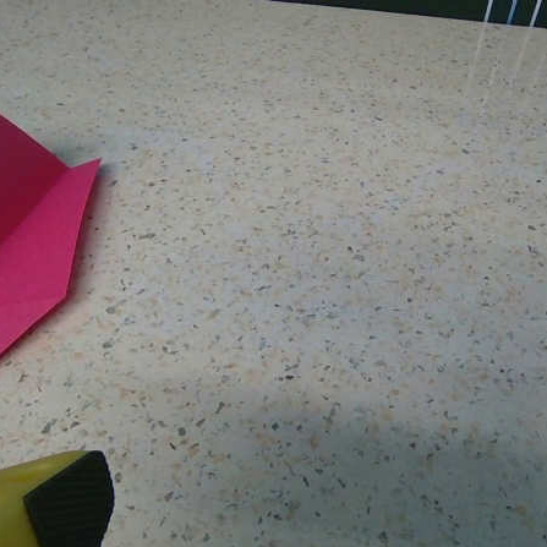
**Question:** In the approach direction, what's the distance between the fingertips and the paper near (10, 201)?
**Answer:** 15.0 cm

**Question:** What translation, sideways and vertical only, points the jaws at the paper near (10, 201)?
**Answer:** 15.2 cm left, 1.5 cm up

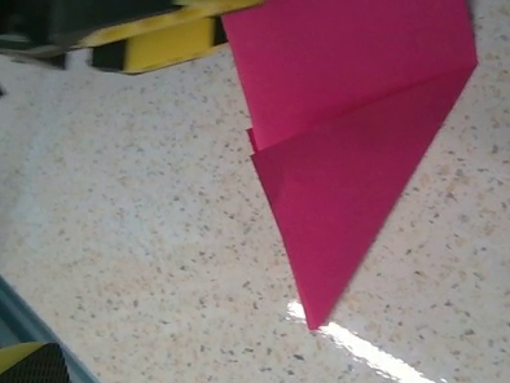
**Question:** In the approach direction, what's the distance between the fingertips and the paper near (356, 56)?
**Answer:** 13.3 cm

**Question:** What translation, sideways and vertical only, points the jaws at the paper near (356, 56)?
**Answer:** 1.9 cm right, 2.8 cm up

